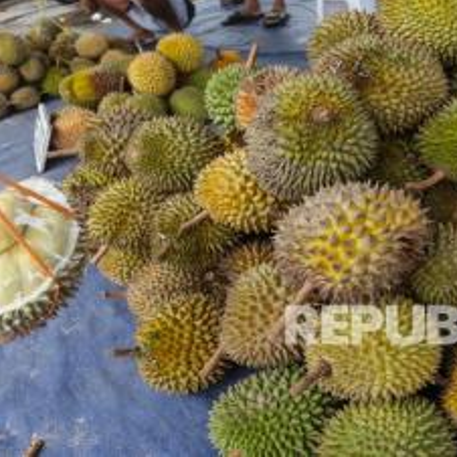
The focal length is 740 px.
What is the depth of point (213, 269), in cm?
135.9
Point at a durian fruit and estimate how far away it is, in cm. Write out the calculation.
Position in the image: (352, 241)
Edges: (276, 255), (427, 227)
Size in pixels = √((427 - 276)² + (255 - 227)²) = 154 px
Actual size ≈ 22.7 cm
Depth = focal length × actual size / size in pixels = 740 × 22.7 / 154 = 109.1 cm
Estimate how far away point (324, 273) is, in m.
1.081
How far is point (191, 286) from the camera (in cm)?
133.3
